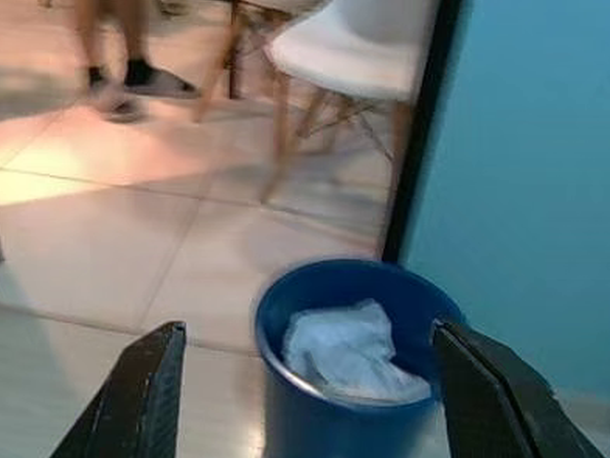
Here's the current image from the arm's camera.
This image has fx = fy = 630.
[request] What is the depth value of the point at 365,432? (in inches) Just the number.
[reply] 29.4
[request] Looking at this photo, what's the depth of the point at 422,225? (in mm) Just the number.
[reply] 909
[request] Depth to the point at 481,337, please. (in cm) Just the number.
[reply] 10.2
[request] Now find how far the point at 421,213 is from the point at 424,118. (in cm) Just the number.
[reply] 13.7
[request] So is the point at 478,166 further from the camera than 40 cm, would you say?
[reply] yes
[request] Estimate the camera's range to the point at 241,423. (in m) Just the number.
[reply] 1.019
